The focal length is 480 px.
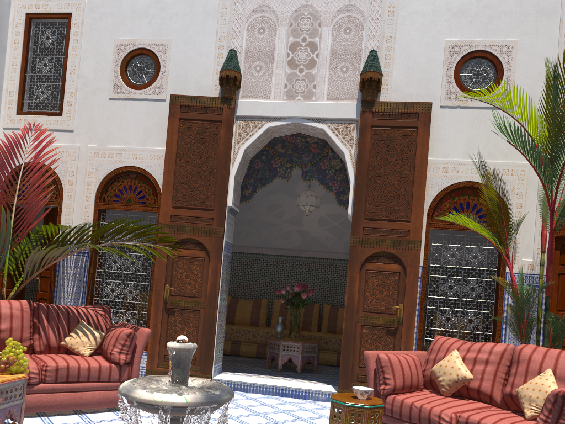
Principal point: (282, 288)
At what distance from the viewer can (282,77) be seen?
4.19 m

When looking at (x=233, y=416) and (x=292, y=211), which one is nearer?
(x=233, y=416)

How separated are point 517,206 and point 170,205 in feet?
9.43

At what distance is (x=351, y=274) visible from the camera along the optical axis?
3.99 metres

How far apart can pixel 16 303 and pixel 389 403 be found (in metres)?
2.54

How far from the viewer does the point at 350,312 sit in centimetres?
398

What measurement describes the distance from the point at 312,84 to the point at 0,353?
10.4 feet

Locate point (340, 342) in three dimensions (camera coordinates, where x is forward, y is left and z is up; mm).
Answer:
(5654, -681, -633)

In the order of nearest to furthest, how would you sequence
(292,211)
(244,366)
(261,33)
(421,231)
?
(421,231) < (261,33) < (244,366) < (292,211)

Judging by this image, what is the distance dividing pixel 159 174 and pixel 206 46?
1.21m

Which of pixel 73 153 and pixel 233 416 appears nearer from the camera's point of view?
pixel 233 416

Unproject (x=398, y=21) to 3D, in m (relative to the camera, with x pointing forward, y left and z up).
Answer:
(4.07, -0.98, 2.25)

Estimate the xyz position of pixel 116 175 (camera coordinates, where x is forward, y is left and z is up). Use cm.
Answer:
(441, 152, 103)

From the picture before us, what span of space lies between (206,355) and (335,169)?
6.62 feet

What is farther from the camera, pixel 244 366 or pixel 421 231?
pixel 244 366

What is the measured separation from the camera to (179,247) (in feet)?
11.5

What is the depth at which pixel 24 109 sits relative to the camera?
4572 mm

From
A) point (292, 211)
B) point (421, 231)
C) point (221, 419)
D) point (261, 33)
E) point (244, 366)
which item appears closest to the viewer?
point (221, 419)

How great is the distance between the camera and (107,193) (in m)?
4.42

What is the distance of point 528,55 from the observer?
391cm

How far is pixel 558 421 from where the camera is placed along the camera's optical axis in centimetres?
212

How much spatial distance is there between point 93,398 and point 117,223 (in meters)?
1.26

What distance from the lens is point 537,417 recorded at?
242cm
